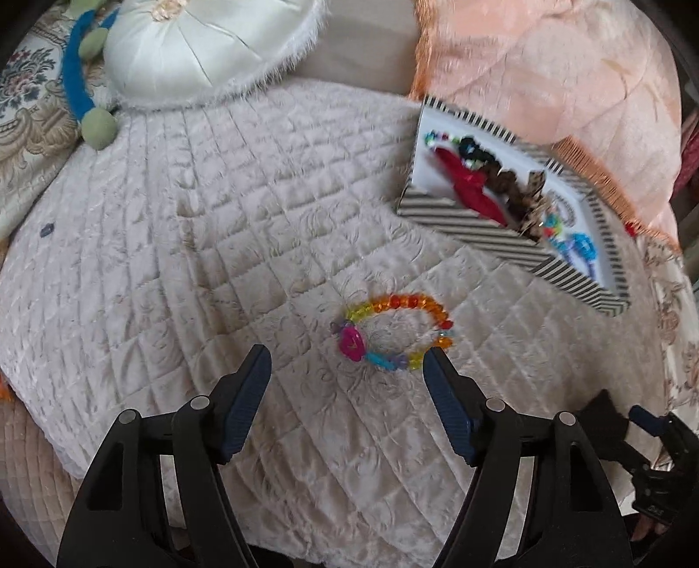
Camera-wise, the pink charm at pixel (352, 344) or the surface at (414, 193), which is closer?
the pink charm at pixel (352, 344)
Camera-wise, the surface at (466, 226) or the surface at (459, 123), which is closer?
the surface at (466, 226)
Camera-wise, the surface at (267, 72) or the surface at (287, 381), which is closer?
the surface at (287, 381)
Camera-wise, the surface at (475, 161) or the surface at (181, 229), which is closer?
the surface at (181, 229)
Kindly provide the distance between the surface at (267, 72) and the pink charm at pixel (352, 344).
approx. 35.3cm
